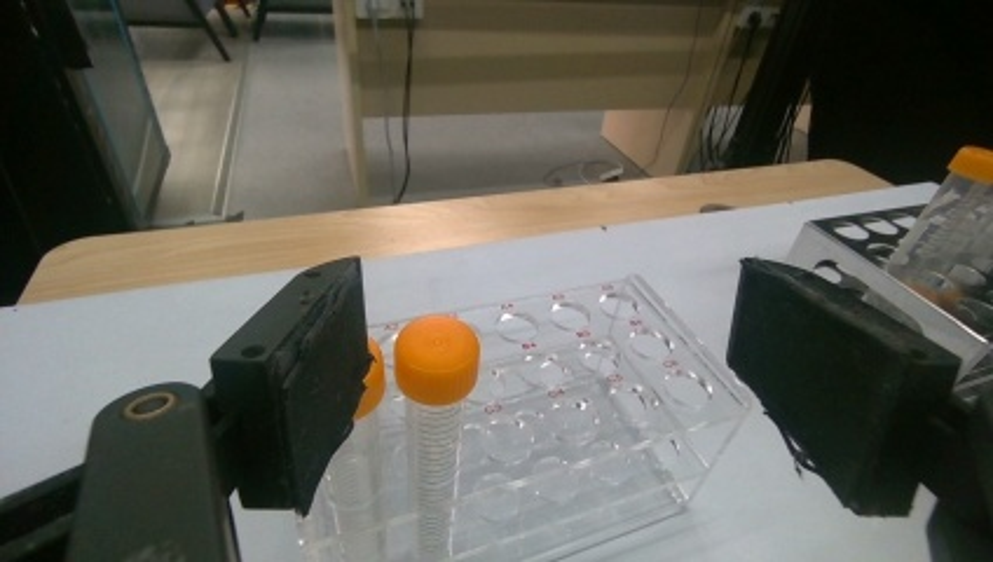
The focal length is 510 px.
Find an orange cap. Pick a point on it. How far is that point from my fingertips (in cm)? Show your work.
Where the fingertips would meet: pixel (540, 289), depth ≈ 11.2 cm
Orange cap: pixel (436, 352), depth ≈ 12.1 cm
Forward = object depth - fingertip depth = 12.1 - 11.2 = 0.9 cm
Right of the fingertips ≈ -2.4 cm
Down from the fingertips ≈ 1.5 cm
Straight-line distance = √(forward² + right² + down²) = √(0.9² + (-2.4)² + 1.5²) = 3.0 cm
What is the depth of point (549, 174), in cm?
201.1
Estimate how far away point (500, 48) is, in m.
1.421
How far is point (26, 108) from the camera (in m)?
0.958
